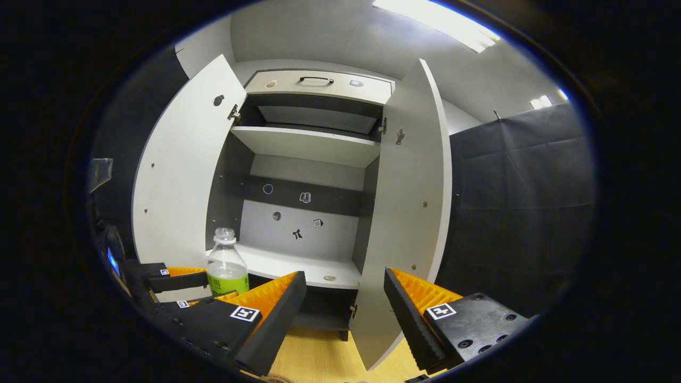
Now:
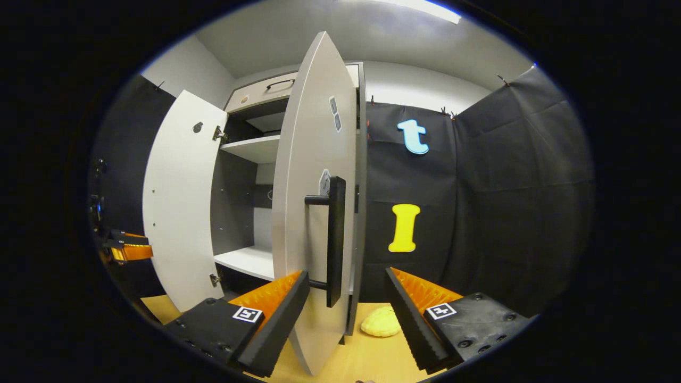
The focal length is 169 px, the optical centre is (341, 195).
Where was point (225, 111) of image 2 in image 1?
[246, 91]
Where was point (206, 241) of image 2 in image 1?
[200, 233]
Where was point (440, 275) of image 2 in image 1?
hidden
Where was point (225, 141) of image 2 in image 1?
[236, 122]
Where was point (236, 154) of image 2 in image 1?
[240, 139]
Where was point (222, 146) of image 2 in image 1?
[233, 127]
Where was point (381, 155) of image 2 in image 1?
hidden
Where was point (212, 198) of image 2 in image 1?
[211, 183]
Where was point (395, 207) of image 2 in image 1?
hidden
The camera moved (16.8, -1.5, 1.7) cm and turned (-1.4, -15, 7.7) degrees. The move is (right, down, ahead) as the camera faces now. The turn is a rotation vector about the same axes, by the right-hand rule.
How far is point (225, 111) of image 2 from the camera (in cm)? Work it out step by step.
Same point in image 1: (246, 91)
Lens distortion: too large to triangulate
Depth ≈ 44.4 cm
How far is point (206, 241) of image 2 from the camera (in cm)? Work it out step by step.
Same point in image 1: (200, 233)
Lens distortion: too large to triangulate
Depth ≈ 40.2 cm
